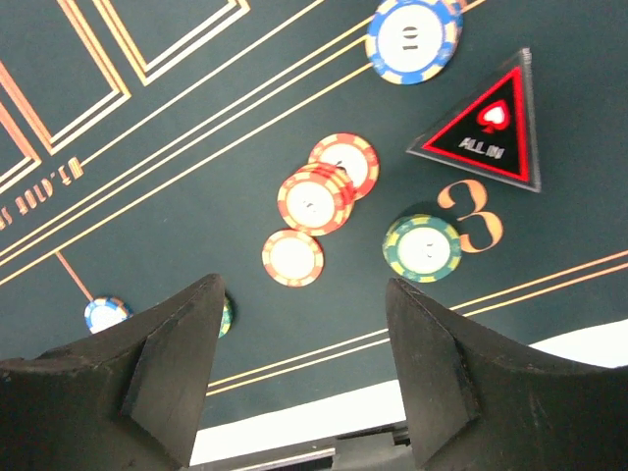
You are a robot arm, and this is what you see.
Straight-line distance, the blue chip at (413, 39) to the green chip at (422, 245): 10.5 centimetres.
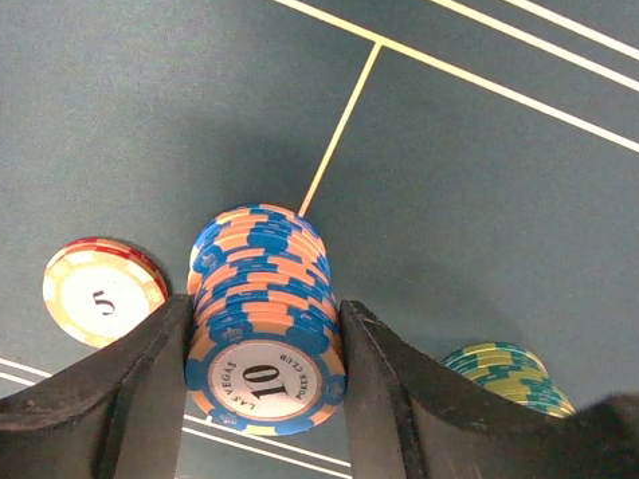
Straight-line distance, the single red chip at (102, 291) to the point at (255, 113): 7.4 centimetres.
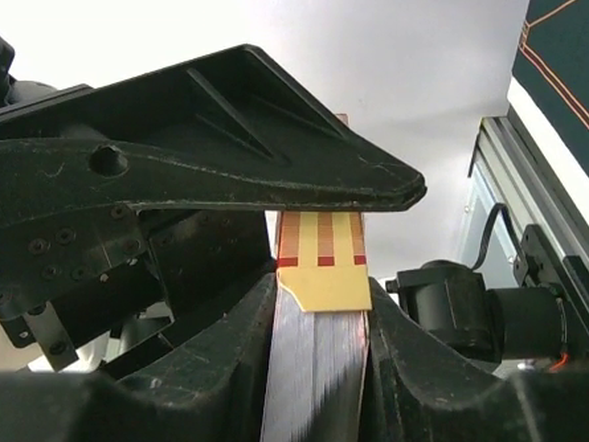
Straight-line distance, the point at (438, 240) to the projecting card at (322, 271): 69.6 centimetres.
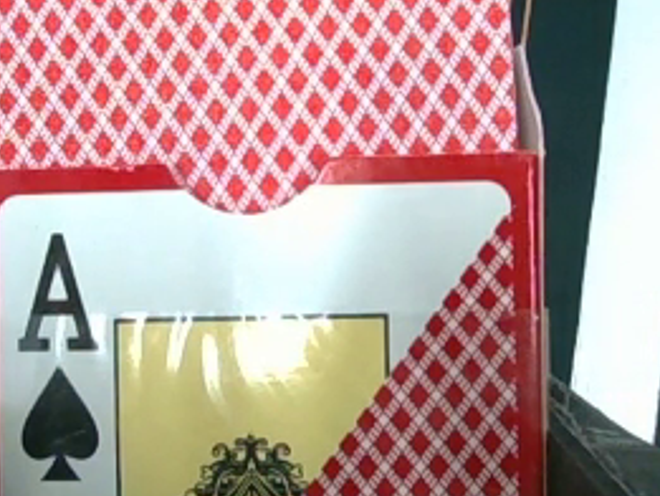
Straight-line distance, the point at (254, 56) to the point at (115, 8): 1.8 centimetres.
